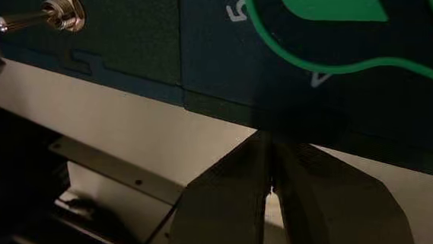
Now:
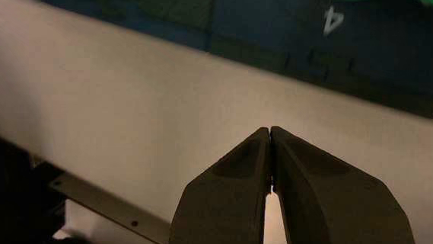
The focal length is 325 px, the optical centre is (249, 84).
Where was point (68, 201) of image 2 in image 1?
[69, 164]
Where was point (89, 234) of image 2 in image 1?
[94, 194]
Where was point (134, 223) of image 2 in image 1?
[138, 182]
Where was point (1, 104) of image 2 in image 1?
out of view
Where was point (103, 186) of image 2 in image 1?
[91, 144]
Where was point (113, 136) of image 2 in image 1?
[91, 89]
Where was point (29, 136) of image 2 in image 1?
[7, 96]
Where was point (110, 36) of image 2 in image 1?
out of view
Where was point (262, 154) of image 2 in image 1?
on the gripper
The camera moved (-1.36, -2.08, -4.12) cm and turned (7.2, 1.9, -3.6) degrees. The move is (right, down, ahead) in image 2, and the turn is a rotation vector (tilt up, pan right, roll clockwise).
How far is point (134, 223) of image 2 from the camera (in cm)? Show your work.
In image 1: (138, 182)
Lens distortion: small
With the camera's turn undone = (138, 182) rotated by (-7.2, -1.9, 3.6) degrees = (113, 222)
Shift in x = 113 − 134 = -21 px
Pixels from centre = 113 − 249 = -136 px
Depth = (focal length × move right − pixels from centre × move ahead) / shift = (325 × (-1.36) − (-136) × (-4.12)) / (-21) = (-442 − 560.32) / (-21) = -1002.32 / (-21) = 47.7 cm
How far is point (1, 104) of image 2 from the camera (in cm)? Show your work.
In image 1: out of view, so can't triangulate
Depth by eye ≈ 34.7 cm
